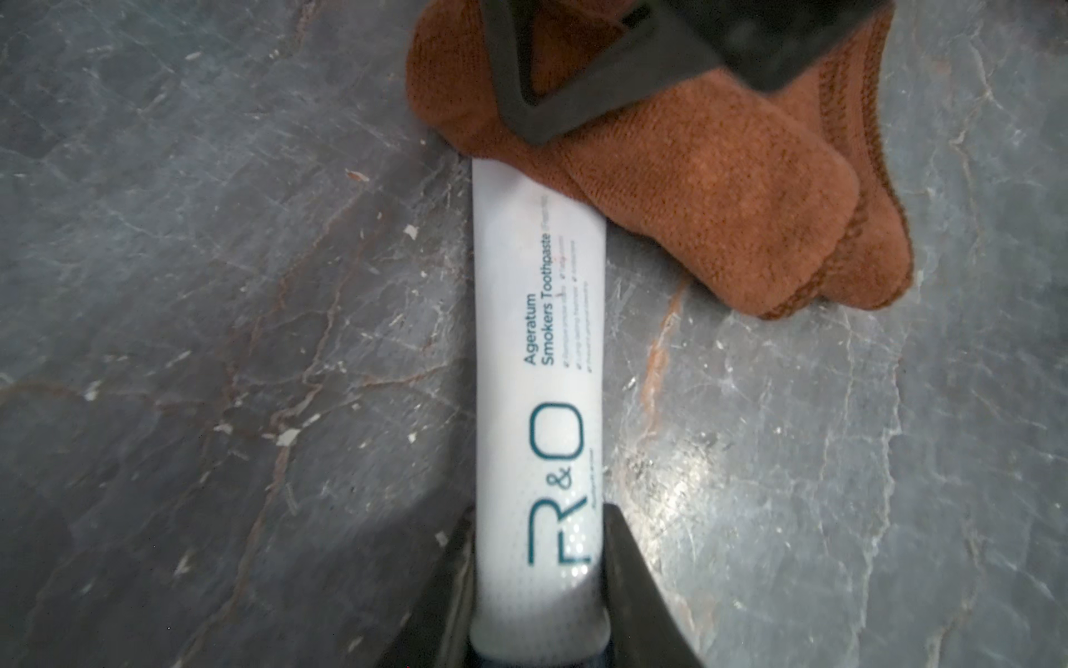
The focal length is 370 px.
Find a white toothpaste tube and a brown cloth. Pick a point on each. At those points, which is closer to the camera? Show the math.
White toothpaste tube: pixel (539, 622), depth ≈ 7.0 cm
Brown cloth: pixel (751, 179), depth ≈ 9.6 cm
Comparison: 7.0 < 9.6
Closer to the camera: white toothpaste tube
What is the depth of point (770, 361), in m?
0.12
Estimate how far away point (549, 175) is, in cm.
10.7
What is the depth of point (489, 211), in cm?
10.8
